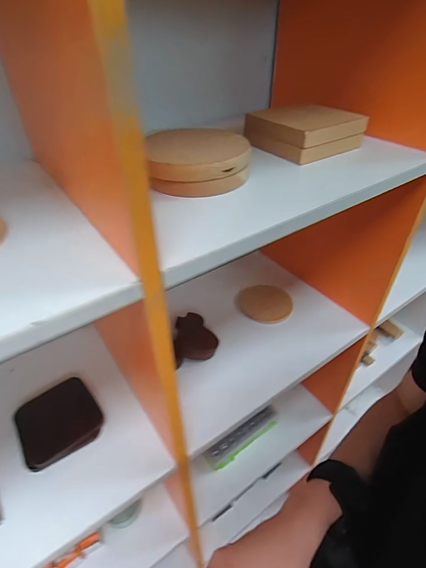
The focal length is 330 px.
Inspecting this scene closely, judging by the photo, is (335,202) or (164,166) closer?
(164,166)

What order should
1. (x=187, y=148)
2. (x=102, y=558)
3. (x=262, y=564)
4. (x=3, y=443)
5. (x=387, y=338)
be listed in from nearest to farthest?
(x=262, y=564), (x=187, y=148), (x=3, y=443), (x=102, y=558), (x=387, y=338)

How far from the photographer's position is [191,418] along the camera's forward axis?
20.29 inches

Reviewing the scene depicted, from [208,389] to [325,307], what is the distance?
10.85 inches

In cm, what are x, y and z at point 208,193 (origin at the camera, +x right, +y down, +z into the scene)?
(-0.4, -8.8, 32.5)

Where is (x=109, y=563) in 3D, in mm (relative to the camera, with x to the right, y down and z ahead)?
(-184, 496, 593)

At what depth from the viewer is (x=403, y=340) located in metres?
0.938

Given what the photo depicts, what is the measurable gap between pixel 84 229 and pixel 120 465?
31.0 centimetres

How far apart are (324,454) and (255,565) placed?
0.832 meters

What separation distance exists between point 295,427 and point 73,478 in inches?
20.29

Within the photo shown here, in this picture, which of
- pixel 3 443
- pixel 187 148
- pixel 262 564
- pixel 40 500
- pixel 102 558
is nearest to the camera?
pixel 262 564

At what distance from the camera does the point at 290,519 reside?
29.9 centimetres

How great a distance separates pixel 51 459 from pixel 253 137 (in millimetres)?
481

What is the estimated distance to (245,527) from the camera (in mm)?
875

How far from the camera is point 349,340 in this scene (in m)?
0.584

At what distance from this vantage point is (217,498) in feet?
2.197

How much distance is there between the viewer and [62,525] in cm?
37.7

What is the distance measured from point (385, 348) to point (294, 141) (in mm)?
756

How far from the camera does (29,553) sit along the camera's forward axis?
35.8cm

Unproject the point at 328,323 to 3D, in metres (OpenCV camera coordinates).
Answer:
(0.213, 0.072, 0.616)

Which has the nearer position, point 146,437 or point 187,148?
point 187,148

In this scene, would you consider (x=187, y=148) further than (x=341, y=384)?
No

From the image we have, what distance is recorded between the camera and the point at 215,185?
32.2 centimetres
